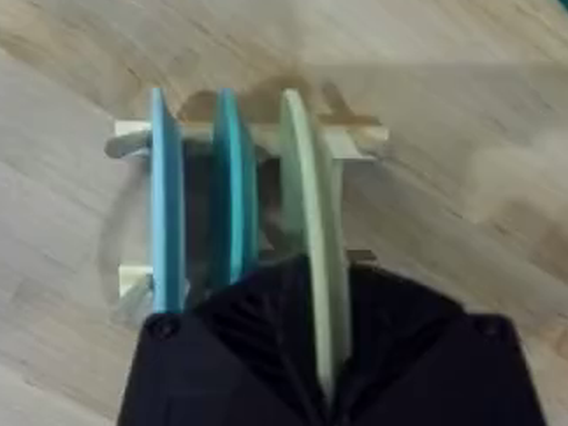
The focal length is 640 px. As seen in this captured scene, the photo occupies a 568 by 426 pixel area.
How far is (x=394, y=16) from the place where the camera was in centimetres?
30.6

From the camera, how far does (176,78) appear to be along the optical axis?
30.9 centimetres

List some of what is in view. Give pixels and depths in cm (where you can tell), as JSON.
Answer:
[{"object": "paler blue plate", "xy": [162, 183], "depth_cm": 21.4}, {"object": "teal plate", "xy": [229, 183]}, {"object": "cream plate", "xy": [301, 183]}, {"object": "rack", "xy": [359, 141], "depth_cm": 30.1}]

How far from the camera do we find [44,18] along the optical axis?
0.302 meters

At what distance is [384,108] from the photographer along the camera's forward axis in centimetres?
31.3

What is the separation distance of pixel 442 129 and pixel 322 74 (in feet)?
0.213

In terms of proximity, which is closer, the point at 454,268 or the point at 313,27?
the point at 313,27

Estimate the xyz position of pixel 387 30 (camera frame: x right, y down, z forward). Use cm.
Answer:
(5.0, -8.7, 30.7)

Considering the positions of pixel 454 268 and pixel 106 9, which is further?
pixel 454 268

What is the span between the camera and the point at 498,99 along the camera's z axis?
1.030ft

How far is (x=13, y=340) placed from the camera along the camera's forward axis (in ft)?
1.073

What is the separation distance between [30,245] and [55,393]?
0.077m

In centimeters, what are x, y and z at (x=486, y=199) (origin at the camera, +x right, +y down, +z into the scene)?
(10.3, -0.7, 32.2)

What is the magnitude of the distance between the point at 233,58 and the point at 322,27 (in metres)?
0.045

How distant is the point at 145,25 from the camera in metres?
0.304

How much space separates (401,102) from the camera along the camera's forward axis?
12.33 inches
